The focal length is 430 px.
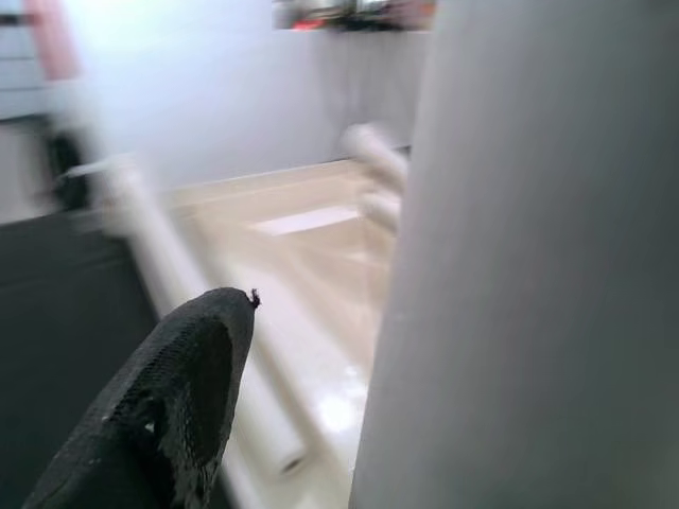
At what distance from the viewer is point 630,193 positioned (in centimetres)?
8.3

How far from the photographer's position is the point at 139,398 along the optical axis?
0.203ft

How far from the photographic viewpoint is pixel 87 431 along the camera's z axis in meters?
0.06

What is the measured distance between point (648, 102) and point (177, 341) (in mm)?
94

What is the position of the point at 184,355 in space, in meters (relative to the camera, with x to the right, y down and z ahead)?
(-0.025, 0.017, 0.069)

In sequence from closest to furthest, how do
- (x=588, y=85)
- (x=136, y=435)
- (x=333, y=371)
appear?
(x=136, y=435), (x=588, y=85), (x=333, y=371)

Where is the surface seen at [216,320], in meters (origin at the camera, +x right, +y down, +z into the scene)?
(-0.024, 0.014, 0.084)

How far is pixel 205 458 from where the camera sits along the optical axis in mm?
71

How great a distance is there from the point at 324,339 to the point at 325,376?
3.4 centimetres

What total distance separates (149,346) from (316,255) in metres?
0.30

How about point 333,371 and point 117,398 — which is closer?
point 117,398

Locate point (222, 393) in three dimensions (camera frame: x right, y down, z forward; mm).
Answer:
(-21, 26, 77)

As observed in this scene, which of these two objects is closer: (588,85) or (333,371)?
(588,85)

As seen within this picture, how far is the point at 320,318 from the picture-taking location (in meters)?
0.32

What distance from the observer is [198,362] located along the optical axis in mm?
71

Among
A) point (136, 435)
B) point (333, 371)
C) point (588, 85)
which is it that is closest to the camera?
point (136, 435)

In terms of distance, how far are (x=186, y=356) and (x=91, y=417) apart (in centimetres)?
1.5

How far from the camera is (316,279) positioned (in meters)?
0.35

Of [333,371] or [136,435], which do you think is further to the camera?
[333,371]

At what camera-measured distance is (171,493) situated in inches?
2.49

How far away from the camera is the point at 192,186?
0.47 metres
